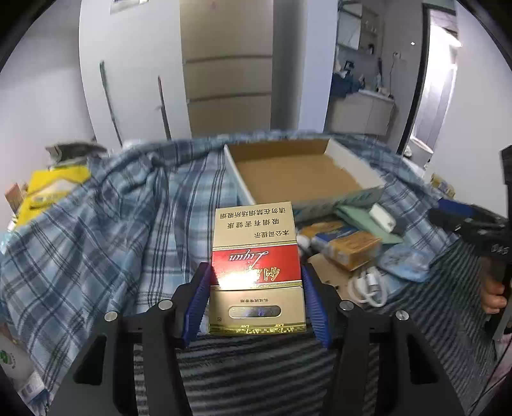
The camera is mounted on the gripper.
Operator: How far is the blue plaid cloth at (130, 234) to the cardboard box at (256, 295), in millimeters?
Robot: 198
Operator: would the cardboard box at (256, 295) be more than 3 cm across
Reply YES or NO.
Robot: YES
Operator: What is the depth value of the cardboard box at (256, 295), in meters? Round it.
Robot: 0.10
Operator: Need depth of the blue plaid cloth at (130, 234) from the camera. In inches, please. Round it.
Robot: 9
